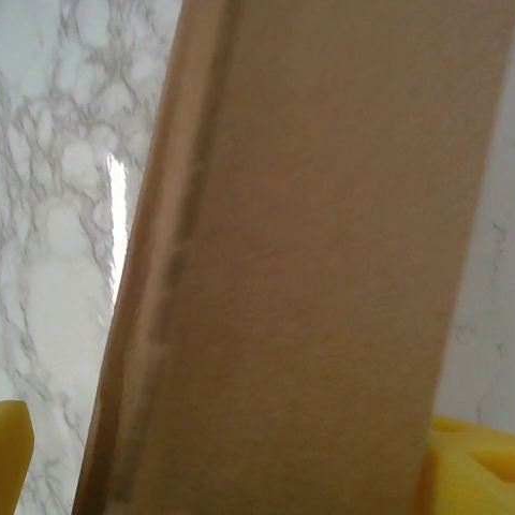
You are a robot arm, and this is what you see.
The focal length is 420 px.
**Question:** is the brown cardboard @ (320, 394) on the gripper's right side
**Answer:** yes

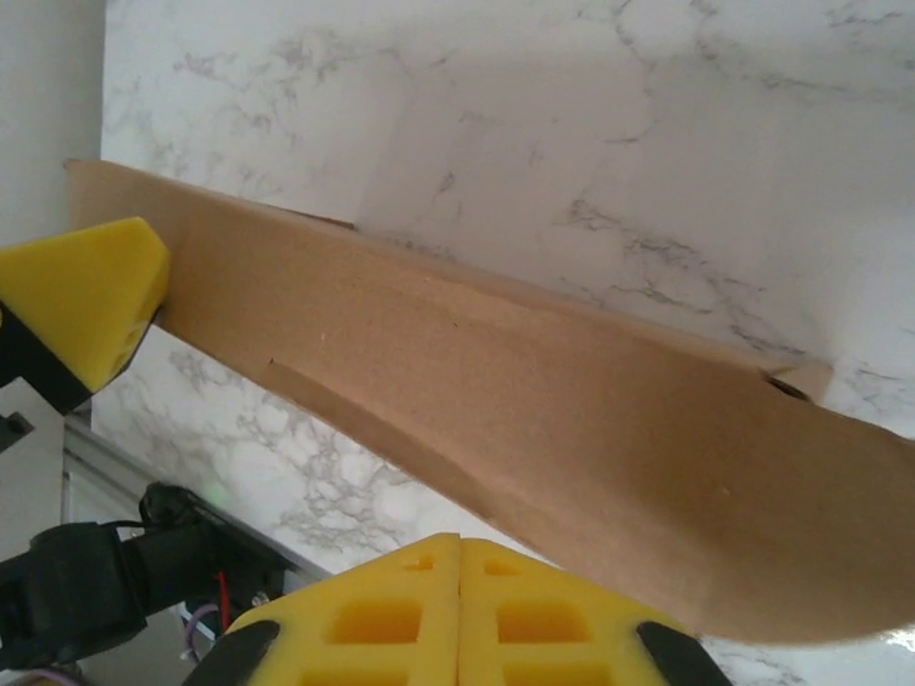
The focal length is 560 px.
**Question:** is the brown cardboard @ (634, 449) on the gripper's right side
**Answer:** yes

